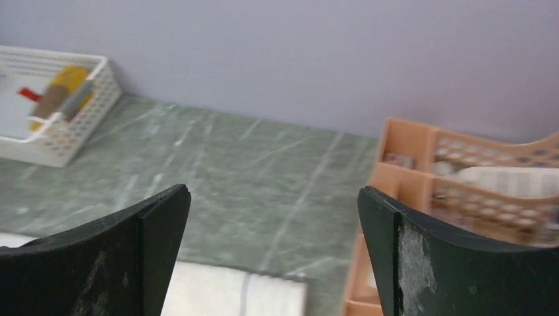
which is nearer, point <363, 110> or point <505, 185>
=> point <505, 185>
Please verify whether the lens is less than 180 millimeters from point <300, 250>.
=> No
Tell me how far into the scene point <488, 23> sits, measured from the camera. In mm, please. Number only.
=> 310
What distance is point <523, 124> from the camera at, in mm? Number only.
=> 397
